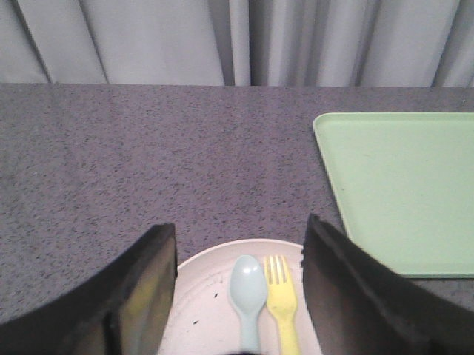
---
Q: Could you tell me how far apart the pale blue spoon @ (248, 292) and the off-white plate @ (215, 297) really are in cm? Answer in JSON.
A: {"answer_cm": 3.0}
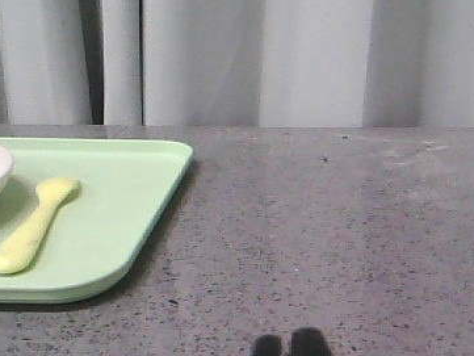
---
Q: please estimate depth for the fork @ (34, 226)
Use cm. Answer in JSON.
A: {"answer_cm": 42.1}
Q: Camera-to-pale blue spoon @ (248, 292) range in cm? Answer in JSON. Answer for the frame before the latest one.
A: {"answer_cm": 30.9}
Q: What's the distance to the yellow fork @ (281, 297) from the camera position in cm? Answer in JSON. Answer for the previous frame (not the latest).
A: {"answer_cm": 30.7}
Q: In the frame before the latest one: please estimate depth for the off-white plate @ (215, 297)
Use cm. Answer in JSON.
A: {"answer_cm": 31.6}
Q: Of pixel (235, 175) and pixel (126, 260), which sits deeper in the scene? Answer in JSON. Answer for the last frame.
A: {"answer": "pixel (235, 175)"}
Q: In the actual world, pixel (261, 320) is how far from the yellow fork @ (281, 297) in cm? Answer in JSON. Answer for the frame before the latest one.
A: {"answer_cm": 2.5}
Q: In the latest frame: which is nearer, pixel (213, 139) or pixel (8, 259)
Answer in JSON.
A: {"answer": "pixel (8, 259)"}
